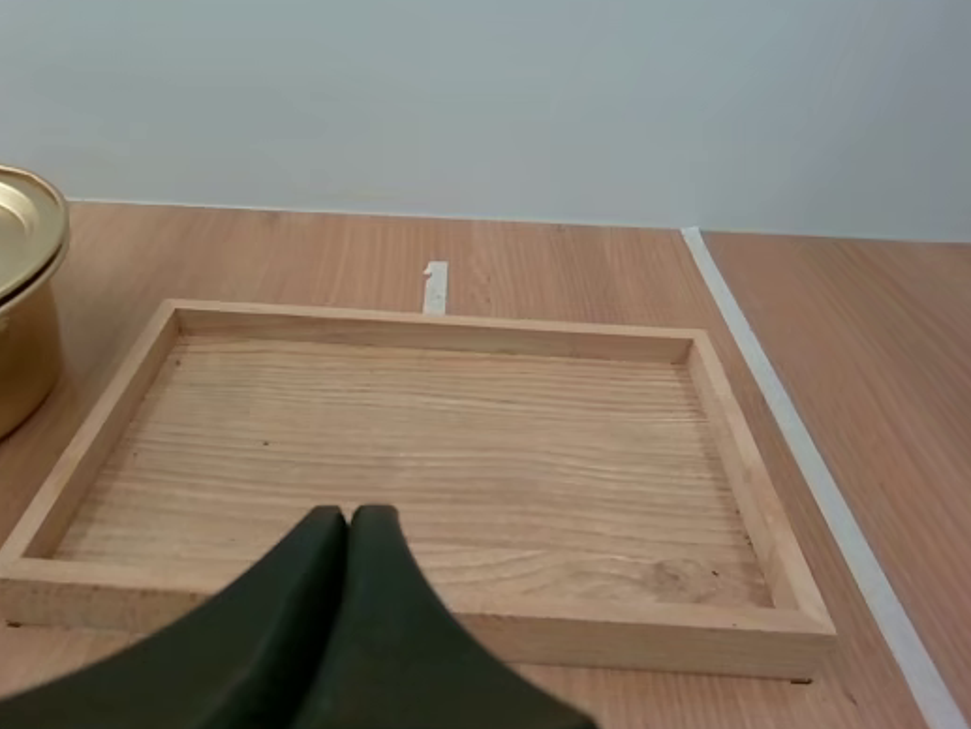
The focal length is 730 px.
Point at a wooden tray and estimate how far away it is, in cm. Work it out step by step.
Location: (573, 474)
Endpoints: (59, 464), (779, 506)
Span in pixels = √((779 - 59)² + (506 - 464)²) = 721 px
True span ≈ 25.8 cm
Depth = focal length · true span / span in pixels = 730 · 25.8 / 721 = 26.1 cm
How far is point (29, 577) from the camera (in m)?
0.224
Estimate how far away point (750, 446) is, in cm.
28.0
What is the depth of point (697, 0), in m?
0.397
